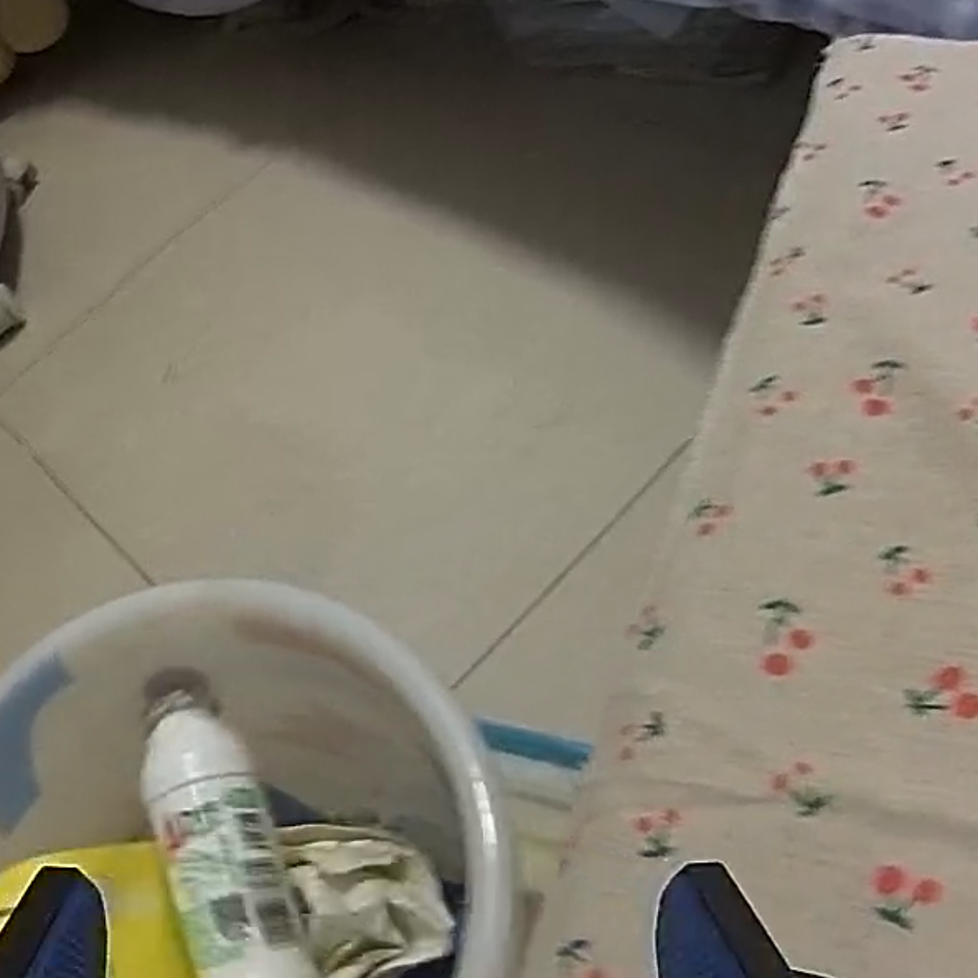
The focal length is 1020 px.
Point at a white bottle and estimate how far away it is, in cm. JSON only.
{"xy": [198, 784], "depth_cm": 31.8}
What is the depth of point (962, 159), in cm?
26.6
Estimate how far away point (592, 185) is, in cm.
78.8
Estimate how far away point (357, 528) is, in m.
0.691
